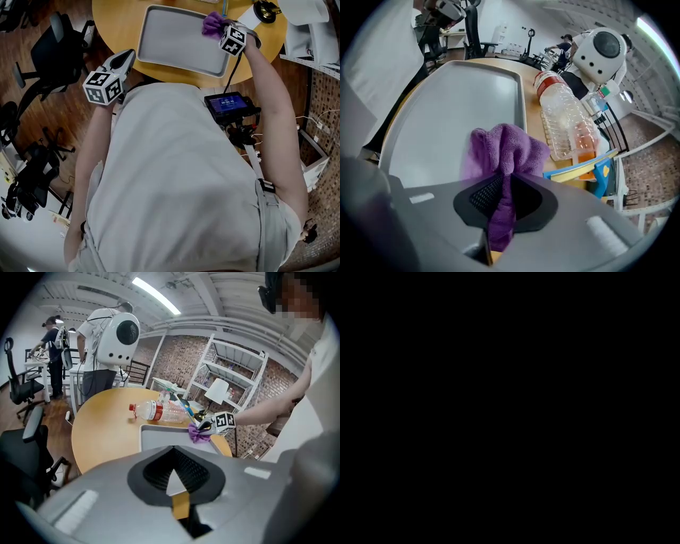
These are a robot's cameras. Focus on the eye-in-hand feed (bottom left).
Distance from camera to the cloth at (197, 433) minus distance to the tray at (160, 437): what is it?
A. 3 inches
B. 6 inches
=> A.
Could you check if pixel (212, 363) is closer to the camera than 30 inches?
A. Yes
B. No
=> B.
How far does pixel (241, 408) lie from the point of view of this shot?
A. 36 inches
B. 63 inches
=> A.
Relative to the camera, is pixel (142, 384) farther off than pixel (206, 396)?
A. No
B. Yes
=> B.
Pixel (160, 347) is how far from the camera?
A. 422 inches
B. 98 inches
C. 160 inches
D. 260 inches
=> B.
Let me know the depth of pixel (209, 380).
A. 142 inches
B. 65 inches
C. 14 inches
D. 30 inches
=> B.
